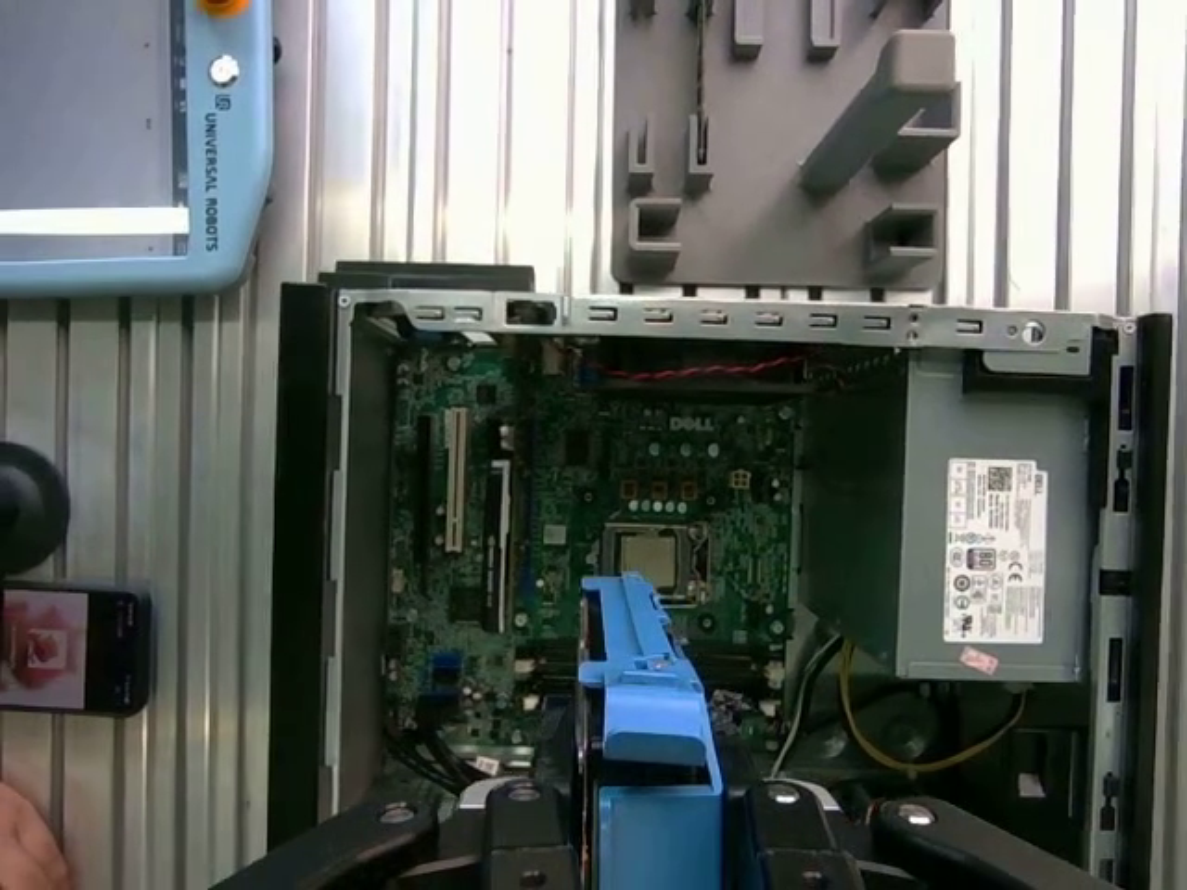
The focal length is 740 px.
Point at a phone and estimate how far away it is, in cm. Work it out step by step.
Location: (76, 644)
Edges: (72, 712), (77, 586)
Size in pixels = sqrt((77 - 72)^2 + (712 - 586)^2) = 126 px
Real size: about 7.9 cm
Distance from the camera = focal length * real size / size in pixels = 740 * 7.9 / 126 = 46.4 cm
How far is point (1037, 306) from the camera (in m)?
0.463
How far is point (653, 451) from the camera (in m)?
0.439
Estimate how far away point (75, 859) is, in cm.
46.4
